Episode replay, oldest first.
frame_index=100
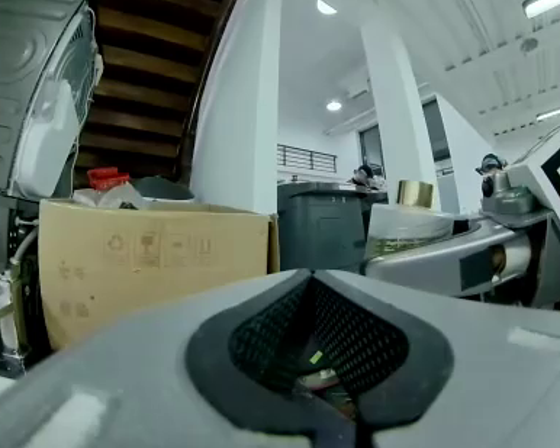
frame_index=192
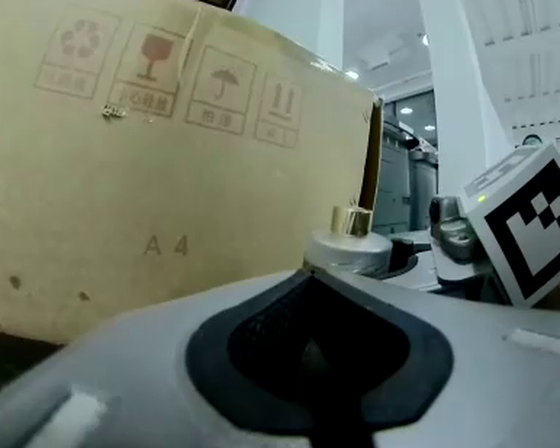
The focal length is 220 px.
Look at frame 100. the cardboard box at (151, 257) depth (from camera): 0.4 meters
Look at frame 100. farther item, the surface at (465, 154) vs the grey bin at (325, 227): The surface at (465, 154)
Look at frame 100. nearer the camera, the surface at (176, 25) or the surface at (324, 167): The surface at (176, 25)
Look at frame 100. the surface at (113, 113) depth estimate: 1.6 meters
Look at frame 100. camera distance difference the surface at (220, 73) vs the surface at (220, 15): 0.5 meters
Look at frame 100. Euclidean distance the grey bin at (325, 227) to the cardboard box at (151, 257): 0.8 meters
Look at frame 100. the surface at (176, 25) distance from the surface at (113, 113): 1.0 meters
